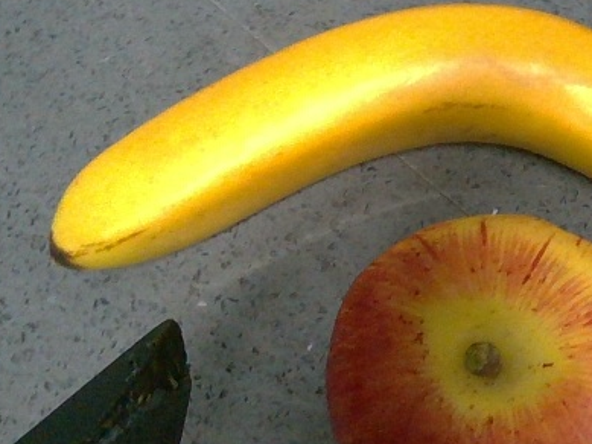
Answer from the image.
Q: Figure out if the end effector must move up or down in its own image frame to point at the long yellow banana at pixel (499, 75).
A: up
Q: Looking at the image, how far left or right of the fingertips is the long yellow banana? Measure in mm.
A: right: 25 mm
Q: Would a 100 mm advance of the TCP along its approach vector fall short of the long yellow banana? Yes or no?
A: no
